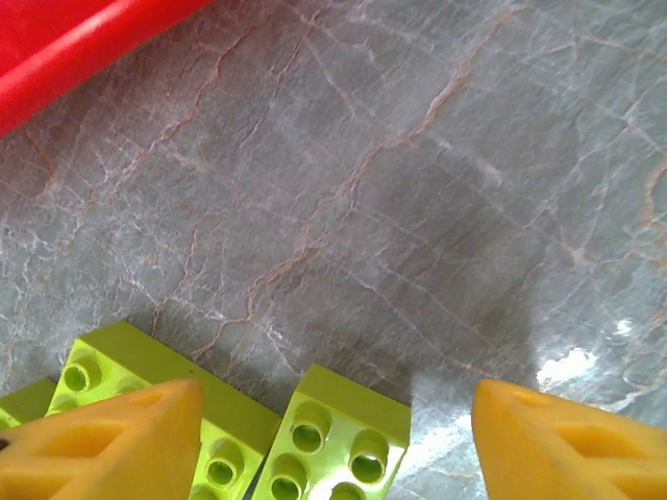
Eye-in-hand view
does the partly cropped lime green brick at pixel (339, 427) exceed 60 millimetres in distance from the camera yes
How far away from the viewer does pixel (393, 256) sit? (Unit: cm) 11.3 centimetres.
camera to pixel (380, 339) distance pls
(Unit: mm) The camera is 116 millimetres from pixel (380, 339).
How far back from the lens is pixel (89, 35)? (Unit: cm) Pixel (89, 35) sits about 8.8 centimetres away.
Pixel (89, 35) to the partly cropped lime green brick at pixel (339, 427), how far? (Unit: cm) Straight line: 10.7 centimetres.
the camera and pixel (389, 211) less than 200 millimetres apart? yes
